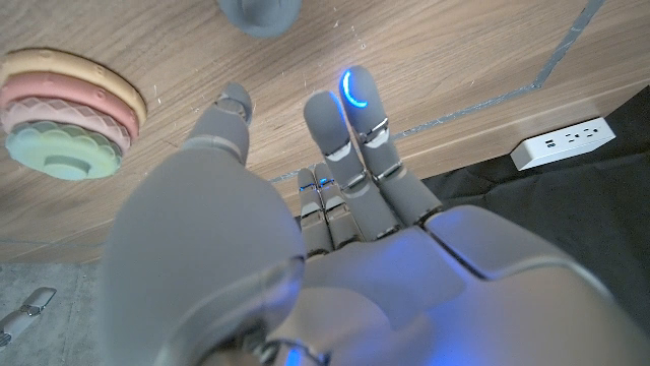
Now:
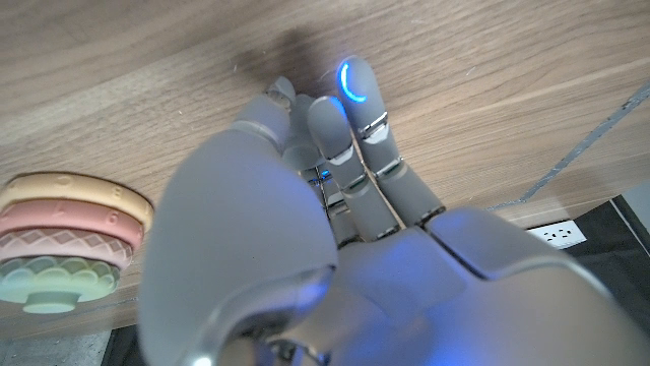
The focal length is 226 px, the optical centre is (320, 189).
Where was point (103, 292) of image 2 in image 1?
[108, 164]
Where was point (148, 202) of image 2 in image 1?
[135, 89]
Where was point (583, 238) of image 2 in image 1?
[612, 135]
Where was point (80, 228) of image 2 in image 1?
[71, 99]
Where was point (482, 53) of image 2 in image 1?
out of view
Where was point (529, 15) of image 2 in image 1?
out of view
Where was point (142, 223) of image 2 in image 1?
[133, 109]
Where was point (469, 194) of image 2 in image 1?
[471, 76]
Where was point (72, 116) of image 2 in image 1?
out of view
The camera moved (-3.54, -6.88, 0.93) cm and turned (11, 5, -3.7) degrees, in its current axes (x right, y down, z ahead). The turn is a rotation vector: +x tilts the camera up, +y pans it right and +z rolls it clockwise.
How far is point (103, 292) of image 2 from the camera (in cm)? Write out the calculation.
Match in image 1: (108, 164)
Lens distortion: small, but non-square pixels can throw off triangulation
Estimated depth ~ 17.3 cm
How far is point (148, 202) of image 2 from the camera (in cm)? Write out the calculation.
Match in image 1: (135, 89)
Lens distortion: small, but non-square pixels can throw off triangulation
Estimated depth ~ 20.8 cm
